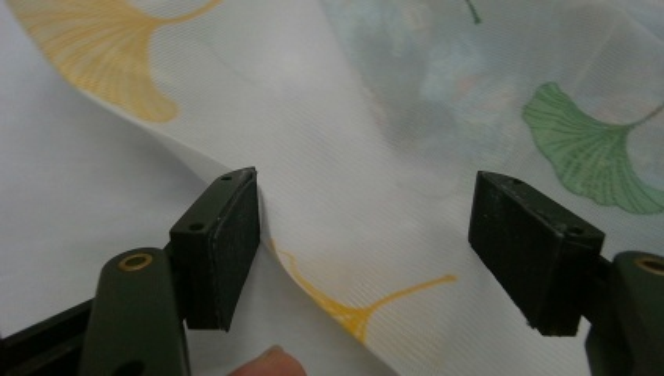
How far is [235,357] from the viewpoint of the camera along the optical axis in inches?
3.98

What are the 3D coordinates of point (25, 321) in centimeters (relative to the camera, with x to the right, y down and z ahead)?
(-7.8, 3.4, 8.6)

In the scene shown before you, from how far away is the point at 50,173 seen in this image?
120 millimetres

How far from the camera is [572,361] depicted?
0.305ft

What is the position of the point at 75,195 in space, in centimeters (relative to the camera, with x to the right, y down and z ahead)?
(-9.0, 0.2, 11.8)

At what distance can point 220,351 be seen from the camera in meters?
0.10

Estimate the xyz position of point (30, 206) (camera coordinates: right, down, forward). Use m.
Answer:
(-0.102, 0.006, 0.114)

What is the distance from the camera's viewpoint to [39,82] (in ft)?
0.45

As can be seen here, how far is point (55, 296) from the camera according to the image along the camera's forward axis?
101 millimetres

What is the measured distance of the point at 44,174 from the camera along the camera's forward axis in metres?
0.12

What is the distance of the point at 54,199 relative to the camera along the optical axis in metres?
0.12

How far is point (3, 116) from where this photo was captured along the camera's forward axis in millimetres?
127
